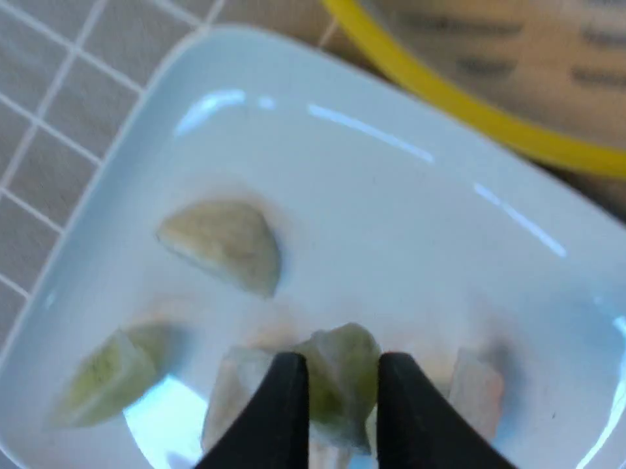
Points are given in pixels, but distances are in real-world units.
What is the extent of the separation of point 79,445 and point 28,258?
0.307 ft

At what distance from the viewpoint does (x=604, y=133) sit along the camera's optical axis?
207 mm

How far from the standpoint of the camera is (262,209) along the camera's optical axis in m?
0.239

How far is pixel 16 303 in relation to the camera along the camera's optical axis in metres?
0.283

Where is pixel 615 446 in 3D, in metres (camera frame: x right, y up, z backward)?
(0.114, -0.080, -0.223)

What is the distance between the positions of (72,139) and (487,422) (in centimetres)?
20.9

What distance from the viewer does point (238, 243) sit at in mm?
230

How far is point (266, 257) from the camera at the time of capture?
0.771ft

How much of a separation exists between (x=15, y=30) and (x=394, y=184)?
7.00 inches

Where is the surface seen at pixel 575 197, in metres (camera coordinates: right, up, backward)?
(0.093, 0.013, -0.211)

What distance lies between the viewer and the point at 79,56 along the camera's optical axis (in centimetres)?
25.4

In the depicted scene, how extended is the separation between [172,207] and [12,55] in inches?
3.97

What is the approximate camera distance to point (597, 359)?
22.7cm

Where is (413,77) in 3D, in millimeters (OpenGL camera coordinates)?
(30, 47, -177)

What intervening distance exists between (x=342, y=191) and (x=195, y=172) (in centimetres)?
6.1

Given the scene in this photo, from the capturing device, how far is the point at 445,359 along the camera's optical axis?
0.236m

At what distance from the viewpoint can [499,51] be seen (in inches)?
8.44

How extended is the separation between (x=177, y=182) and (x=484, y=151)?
0.122 m
